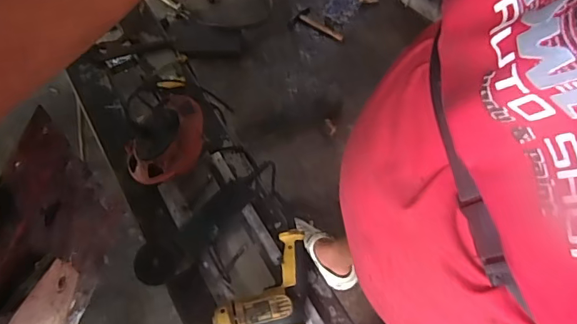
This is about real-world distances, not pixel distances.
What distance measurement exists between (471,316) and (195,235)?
649 millimetres

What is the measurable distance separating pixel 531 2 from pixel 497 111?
0.177 feet

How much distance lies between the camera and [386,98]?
361mm

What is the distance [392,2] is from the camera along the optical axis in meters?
1.919

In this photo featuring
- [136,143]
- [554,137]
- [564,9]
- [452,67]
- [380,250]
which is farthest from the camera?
[136,143]

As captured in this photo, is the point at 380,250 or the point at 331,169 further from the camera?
the point at 331,169

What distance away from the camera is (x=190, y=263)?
0.862 m

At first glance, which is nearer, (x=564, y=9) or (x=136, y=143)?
(x=564, y=9)

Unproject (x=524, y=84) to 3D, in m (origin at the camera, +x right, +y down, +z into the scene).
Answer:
(0.109, -0.036, 0.219)

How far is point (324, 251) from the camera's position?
1.311 meters

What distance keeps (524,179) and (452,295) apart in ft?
0.321

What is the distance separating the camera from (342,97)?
165.6 centimetres

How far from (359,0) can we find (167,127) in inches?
49.27

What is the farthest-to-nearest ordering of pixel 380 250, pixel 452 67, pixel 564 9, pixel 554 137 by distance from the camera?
pixel 380 250 > pixel 452 67 > pixel 554 137 > pixel 564 9

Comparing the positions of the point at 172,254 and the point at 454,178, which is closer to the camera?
the point at 454,178

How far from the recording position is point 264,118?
158.6cm

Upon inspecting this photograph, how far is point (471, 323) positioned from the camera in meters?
0.310

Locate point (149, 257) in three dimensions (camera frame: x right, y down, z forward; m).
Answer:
(-0.252, 0.173, 0.832)

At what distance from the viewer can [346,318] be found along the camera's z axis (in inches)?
34.42

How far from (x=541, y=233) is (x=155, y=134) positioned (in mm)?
831

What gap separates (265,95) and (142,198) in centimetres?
78.2

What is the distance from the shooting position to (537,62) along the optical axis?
0.678 feet

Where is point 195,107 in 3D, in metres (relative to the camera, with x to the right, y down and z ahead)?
(-0.193, -0.113, 0.942)
